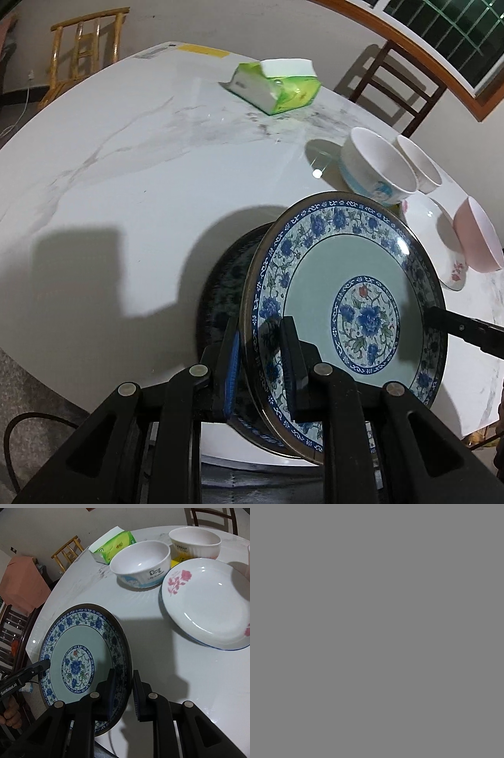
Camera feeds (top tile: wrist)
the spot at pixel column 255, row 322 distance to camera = 11.1 cm.
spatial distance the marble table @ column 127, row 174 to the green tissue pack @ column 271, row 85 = 23.2 cm.
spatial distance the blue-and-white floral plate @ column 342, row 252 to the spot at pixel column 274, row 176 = 13.2 cm.
